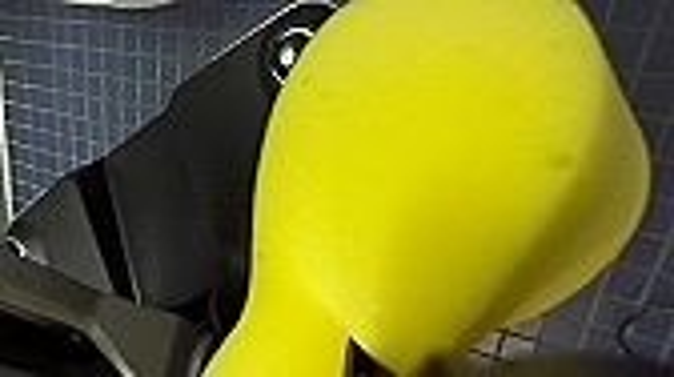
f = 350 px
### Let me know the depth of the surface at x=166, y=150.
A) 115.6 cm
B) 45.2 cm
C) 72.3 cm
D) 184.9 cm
B)

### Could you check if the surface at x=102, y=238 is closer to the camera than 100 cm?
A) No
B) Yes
B)

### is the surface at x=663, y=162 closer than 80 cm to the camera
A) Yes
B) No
A)

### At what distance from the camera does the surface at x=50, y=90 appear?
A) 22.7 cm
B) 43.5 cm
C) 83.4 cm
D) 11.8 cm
C)

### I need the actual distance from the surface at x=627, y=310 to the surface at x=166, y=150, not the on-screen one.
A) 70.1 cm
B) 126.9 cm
A)

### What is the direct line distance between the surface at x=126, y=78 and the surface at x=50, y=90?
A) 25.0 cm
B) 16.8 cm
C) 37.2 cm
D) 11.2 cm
A)

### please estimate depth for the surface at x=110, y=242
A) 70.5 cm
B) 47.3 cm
B)

